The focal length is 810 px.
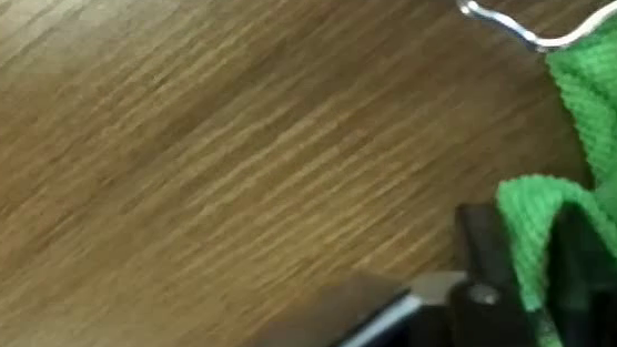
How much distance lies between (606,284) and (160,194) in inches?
4.17

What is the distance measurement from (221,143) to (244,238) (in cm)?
2.3

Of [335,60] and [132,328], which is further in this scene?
[132,328]

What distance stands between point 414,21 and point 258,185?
0.052 m

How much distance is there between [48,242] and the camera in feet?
0.662

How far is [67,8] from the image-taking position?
0.615ft

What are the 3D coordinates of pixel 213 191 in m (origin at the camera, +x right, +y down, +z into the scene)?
(-0.022, 0.004, 0.191)

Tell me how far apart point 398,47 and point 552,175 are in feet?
0.146

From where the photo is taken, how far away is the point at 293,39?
18.1cm

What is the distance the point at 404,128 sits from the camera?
181mm

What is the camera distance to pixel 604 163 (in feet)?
0.546

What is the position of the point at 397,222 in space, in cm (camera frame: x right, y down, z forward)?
(2.1, 1.1, 18.6)

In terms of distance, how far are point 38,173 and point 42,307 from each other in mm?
34

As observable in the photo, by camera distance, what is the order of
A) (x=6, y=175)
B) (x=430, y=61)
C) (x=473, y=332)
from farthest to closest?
(x=6, y=175), (x=430, y=61), (x=473, y=332)

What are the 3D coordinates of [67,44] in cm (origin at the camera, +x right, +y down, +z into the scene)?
(-5.4, -2.9, 19.0)

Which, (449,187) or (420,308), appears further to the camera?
(449,187)

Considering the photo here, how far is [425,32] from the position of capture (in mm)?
175

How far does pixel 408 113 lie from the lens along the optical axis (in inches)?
7.08

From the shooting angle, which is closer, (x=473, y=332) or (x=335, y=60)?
(x=473, y=332)

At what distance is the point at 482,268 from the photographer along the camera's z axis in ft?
0.450

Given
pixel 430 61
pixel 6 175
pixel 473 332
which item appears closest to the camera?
pixel 473 332

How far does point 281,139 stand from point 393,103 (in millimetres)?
27

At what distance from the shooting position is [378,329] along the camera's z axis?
0.380ft
